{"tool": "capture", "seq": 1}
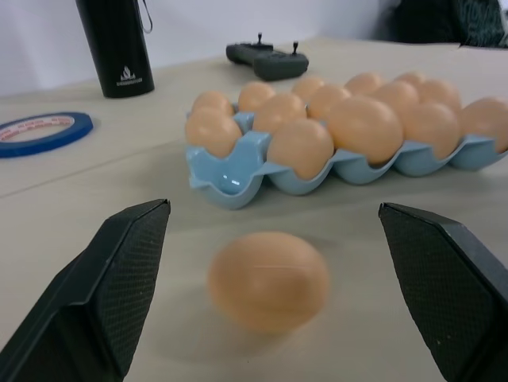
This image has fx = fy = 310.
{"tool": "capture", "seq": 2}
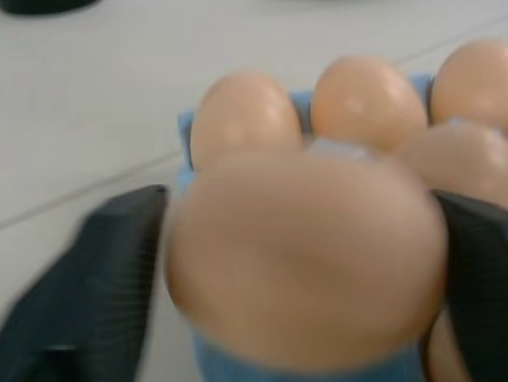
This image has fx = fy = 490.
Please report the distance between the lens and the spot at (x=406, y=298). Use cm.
7.9 cm
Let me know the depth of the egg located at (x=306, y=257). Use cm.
7.8 cm
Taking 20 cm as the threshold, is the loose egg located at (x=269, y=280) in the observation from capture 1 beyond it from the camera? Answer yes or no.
no
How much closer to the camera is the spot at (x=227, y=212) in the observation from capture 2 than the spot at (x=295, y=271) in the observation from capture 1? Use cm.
3.7 cm
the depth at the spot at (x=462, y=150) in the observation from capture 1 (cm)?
21.9 cm
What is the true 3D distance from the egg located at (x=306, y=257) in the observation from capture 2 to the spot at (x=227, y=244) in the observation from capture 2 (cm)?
1.4 cm
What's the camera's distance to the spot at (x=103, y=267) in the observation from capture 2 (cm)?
7.0 cm
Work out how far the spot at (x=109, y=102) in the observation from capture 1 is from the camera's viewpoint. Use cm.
49.4 cm
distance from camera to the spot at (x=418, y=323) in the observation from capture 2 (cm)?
8.2 cm
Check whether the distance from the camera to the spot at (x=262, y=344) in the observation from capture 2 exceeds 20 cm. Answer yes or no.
no
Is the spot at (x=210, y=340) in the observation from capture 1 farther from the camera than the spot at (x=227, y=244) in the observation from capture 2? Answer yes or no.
yes
